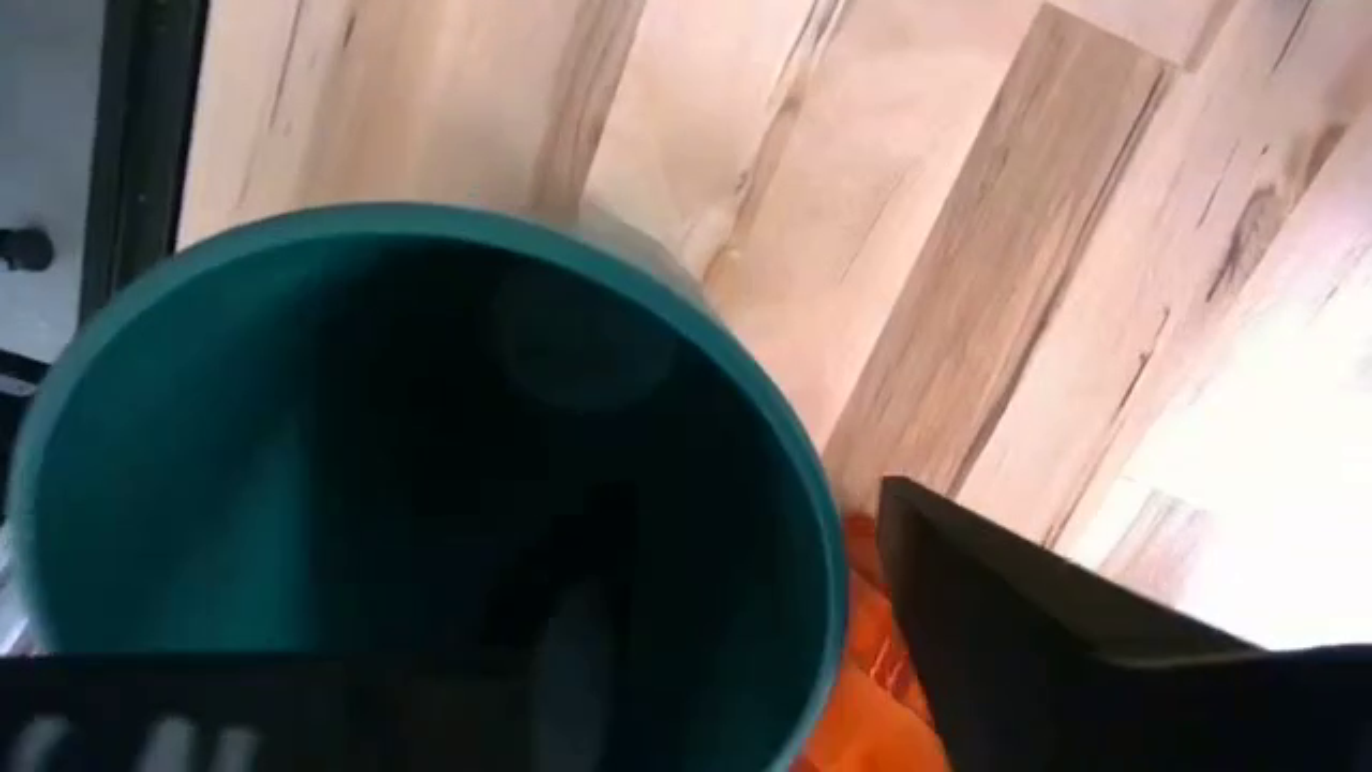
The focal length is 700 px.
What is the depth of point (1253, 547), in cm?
21.7
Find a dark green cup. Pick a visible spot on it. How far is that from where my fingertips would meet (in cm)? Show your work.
Where the fingertips would meet: pixel (766, 503), depth ≈ 10.9 cm
Dark green cup: pixel (410, 472), depth ≈ 14.7 cm
Forward = object depth − fingertip depth = 14.7 − 10.9 = 3.8 cm
Right of the fingertips ≈ -7.2 cm
Down from the fingertips ≈ 0.0 cm
Straight-line distance = √(forward² + right² + down²) = √(3.8² + (-7.2)² + 0.0²) = 8.1 cm
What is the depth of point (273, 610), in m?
0.100
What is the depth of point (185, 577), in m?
0.087
